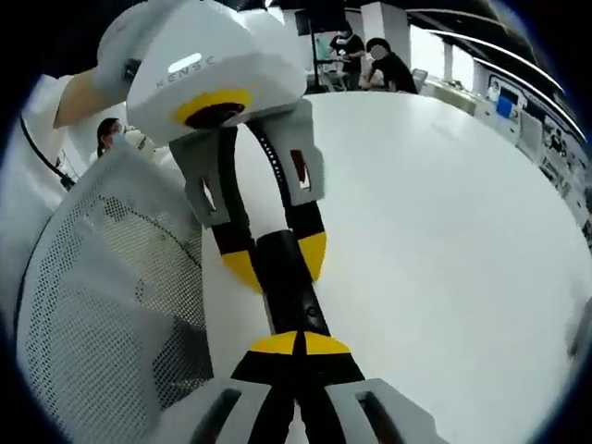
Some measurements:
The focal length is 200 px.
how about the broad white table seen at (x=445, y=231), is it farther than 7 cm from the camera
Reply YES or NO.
YES
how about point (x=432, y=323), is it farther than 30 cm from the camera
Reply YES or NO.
NO
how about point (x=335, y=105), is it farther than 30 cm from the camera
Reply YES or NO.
YES
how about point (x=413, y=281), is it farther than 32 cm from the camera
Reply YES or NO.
NO
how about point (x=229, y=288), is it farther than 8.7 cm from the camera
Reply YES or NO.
YES
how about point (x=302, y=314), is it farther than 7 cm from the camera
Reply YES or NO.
YES
